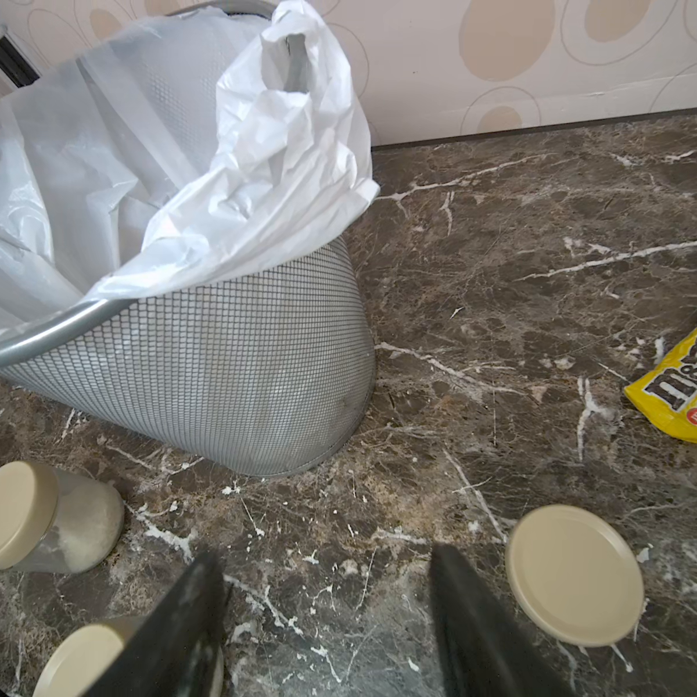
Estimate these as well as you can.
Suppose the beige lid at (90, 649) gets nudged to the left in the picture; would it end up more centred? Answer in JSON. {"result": "no"}
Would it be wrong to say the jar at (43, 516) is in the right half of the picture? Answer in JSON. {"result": "yes"}
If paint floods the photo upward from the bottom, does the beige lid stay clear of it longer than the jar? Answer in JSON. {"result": "no"}
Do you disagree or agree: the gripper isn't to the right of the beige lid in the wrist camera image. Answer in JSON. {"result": "disagree"}
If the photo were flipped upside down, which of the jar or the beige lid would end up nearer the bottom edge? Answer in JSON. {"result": "the jar"}
